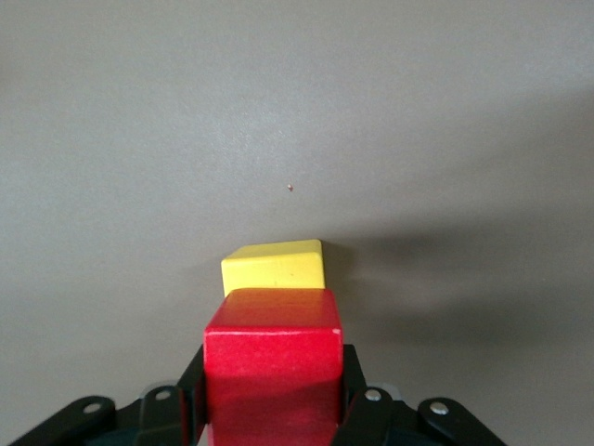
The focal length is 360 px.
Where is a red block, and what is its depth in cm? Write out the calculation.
Location: (273, 341)
Endpoints: (204, 367), (342, 367)
Size in pixels = 342 - 204 = 138 px
Actual size ≈ 4.9 cm
Depth = focal length × actual size / size in pixels = 360 × 4.9 / 138 = 12.8 cm
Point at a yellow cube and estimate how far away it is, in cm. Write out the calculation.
Location: (288, 264)
Endpoints: (222, 270), (322, 263)
Size in pixels = √((322 - 222)² + (270 - 263)²) = 100 px
Actual size ≈ 4.7 cm
Depth = focal length × actual size / size in pixels = 360 × 4.7 / 100 = 16.9 cm
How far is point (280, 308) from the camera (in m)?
0.144
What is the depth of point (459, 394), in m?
0.216
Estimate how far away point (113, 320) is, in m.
0.225
